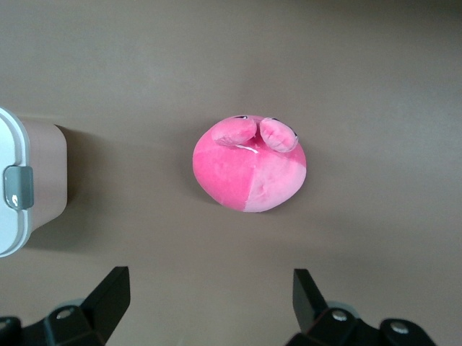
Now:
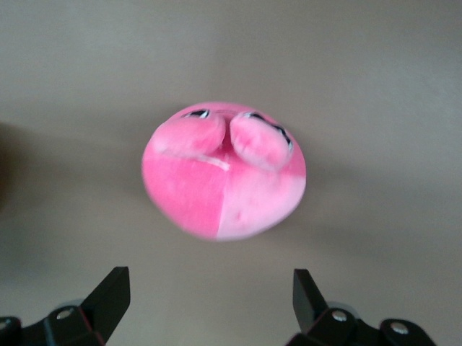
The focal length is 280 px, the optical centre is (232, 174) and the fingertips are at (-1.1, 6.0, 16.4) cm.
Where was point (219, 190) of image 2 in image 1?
[251, 167]
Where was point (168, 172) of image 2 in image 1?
[215, 158]
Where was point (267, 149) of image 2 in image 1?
[283, 137]
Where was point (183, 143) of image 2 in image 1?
[234, 132]
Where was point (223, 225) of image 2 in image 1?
[251, 194]
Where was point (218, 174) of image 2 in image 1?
[250, 157]
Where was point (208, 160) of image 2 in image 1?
[244, 147]
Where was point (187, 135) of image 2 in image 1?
[236, 127]
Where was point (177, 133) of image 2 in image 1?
[230, 126]
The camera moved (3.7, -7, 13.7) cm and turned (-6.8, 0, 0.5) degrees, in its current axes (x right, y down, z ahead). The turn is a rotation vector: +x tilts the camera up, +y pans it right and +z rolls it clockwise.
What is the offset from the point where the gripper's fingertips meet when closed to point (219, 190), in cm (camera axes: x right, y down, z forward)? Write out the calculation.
In image 1: (251, 167)
Lens distortion: small
Corrected for the turn = (251, 167) rotated by (6.8, 0, -0.5) degrees = (251, 133)
Shift in y = 133 − 190 = -57 px
Pixels from centre = 133 − 174 = -41 px
Depth = (focal length × move down − pixels from centre × move ahead) ÷ shift = (280 × (-7) − (-41) × 13.7) ÷ (-57) = (-1960 − (-561.7)) ÷ (-57) = -1398.3 ÷ (-57) = 24.5 cm
Right of the camera = (x − centre x) × depth ÷ focal length = (219 − 232) × 24.5 ÷ 280 = -1.1 cm
Down from the camera = (y − centre y) × depth ÷ focal length = (190 − 174) × 24.5 ÷ 280 = 1.4 cm
From the fingertips = (right, down, depth) − fingertips = (-1.1, 1.4, 24.5) − (-1.1, 6.0, 16.4) = (0.0, -4.6, 8.1) cm
Would closing now pinch that exact spot? no
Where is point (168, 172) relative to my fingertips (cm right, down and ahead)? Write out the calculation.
In image 1: (215, 158)
Lens distortion: small
Corrected for the turn = (215, 158) rotated by (6.8, 0, -0.5) degrees = (214, 124)
Shift in y = 124 − 172 = -48 px
Pixels from centre = 124 − 174 = -50 px
Depth = (focal length × move down − pixels from centre × move ahead) ÷ shift = (280 × (-7) − (-50) × 13.7) ÷ (-48) = (-1960 − (-685)) ÷ (-48) = -1275 ÷ (-48) = 26.6 cm
Right of the camera = (x − centre x) × depth ÷ focal length = (168 − 232) × 26.6 ÷ 280 = -6.1 cm
Down from the camera = (y − centre y) × depth ÷ focal length = (172 − 174) × 26.6 ÷ 280 = -0.2 cm
From the fingertips = (right, down, depth) − fingertips = (-6.1, -0.2, 26.6) − (-1.1, 6.0, 16.4) = (-5.0, -6.2, 10.2) cm
Would closing now pinch that exact spot? no
